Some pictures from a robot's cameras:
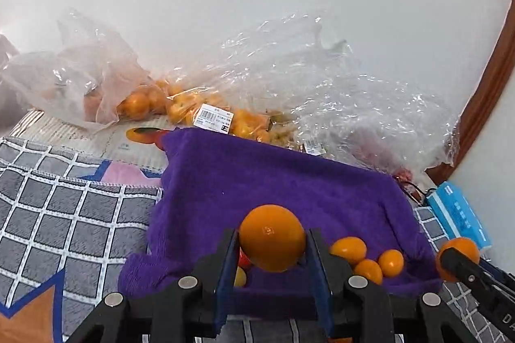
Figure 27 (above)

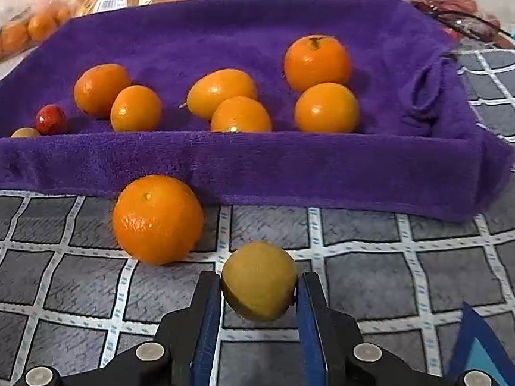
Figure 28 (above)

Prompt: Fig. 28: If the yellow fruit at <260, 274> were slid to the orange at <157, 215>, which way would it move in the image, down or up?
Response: up

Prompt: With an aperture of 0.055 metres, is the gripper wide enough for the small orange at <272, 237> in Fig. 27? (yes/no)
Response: yes

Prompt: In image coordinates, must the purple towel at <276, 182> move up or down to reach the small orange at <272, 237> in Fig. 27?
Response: down

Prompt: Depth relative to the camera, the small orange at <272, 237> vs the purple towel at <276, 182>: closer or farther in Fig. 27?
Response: closer

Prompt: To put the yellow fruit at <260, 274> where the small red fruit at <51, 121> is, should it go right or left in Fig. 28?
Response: left

